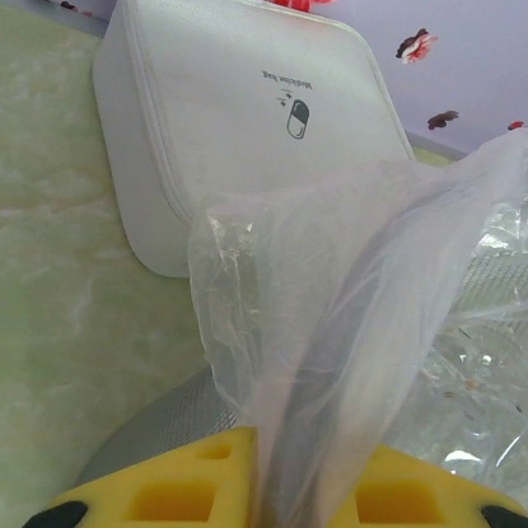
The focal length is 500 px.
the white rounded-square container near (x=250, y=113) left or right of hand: left
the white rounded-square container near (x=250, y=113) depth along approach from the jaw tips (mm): 312
